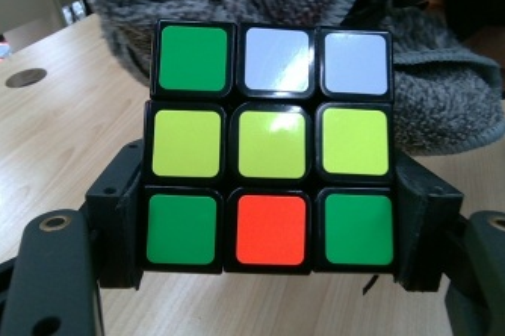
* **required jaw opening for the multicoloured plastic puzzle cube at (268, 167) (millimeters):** 61
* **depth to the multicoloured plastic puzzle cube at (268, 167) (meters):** 0.081
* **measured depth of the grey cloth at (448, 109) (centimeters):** 11.8
